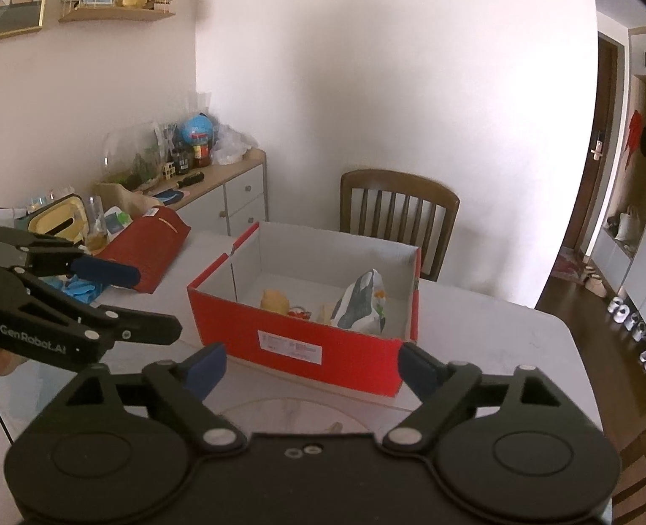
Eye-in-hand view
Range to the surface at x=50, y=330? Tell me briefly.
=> Around 88 millimetres.
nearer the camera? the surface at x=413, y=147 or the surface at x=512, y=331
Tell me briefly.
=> the surface at x=512, y=331
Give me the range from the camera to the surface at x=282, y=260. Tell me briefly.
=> Depth: 552 millimetres.
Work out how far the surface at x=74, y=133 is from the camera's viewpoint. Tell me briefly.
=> 667 millimetres.
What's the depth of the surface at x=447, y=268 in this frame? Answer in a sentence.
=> The surface at x=447, y=268 sits about 1245 millimetres away.
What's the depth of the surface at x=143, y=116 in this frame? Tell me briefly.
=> Maybe 929 millimetres.
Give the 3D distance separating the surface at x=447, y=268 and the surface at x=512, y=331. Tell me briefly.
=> Around 814 millimetres, point to point.
